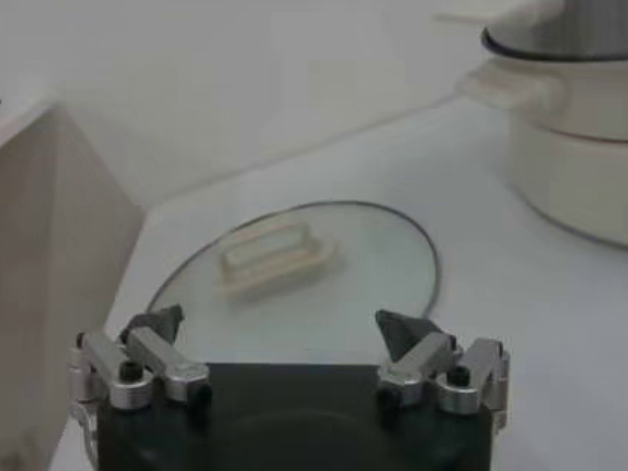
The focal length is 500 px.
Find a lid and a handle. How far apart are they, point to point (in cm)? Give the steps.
Lid: pixel (281, 290), depth ≈ 44.6 cm
Handle: pixel (523, 3), depth ≈ 28.9 cm
Offset across the image ≈ 24.0 cm
Depth offset = 44.6 − 28.9 = 15.7 cm
Straight-line distance = √(offset across the image² + depth offset²) = √(24.0² + 15.7²) = 28.7 cm
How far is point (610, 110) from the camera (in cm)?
30.0
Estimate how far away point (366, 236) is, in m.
0.48
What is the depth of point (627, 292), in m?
0.32
